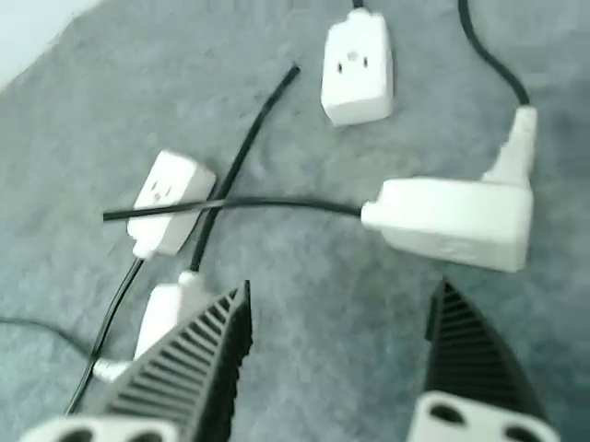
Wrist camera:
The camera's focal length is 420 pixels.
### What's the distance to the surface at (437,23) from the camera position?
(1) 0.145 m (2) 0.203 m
2

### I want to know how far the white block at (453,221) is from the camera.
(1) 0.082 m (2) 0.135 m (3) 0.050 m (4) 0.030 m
2

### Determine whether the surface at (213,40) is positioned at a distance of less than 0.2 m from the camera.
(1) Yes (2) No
2

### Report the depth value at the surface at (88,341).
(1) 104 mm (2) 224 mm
2

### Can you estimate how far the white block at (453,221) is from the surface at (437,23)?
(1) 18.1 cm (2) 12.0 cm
2

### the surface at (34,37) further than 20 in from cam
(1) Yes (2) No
2

